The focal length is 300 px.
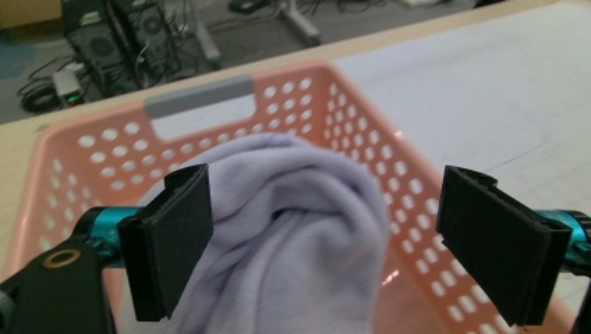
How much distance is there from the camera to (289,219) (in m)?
0.166

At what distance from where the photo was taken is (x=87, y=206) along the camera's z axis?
0.216 m

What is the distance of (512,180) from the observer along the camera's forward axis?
0.871ft

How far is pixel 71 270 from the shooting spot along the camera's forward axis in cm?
5.6

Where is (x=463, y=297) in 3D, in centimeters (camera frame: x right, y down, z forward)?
(9.7, 7.6, 17.4)

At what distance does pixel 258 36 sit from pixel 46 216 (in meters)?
1.883

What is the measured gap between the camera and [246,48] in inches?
69.58

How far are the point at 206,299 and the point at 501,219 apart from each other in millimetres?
147

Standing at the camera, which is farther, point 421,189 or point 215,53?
point 215,53

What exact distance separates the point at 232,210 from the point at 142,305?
0.274 ft

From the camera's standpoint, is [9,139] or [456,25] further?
[456,25]

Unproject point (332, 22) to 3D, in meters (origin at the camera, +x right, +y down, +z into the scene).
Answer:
(0.237, -0.936, 1.956)

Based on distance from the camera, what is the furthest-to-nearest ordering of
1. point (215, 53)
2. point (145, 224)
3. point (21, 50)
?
1. point (21, 50)
2. point (215, 53)
3. point (145, 224)

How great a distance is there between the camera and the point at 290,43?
5.869 ft

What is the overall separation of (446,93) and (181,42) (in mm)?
1791

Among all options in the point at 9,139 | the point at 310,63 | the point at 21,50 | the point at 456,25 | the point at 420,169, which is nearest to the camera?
the point at 420,169

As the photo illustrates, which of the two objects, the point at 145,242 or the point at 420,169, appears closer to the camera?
the point at 145,242

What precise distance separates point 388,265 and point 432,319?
1.65 inches

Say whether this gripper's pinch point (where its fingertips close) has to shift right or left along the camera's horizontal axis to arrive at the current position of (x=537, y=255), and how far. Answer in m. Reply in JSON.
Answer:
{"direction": "right", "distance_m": 0.041}

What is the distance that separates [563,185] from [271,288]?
27.1 cm

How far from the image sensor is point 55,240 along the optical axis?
0.171m

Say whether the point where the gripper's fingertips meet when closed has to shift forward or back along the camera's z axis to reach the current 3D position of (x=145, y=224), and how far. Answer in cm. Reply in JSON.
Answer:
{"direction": "back", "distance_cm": 5.0}

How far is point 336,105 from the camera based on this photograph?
0.249 meters

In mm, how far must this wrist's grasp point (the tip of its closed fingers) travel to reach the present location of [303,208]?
54

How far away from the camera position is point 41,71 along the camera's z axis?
5.563ft

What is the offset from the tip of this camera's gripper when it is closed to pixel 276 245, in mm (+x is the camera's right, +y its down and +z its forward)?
(-20, 34, 47)

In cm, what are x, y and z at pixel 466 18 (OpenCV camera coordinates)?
(29.1, -25.4, 51.3)
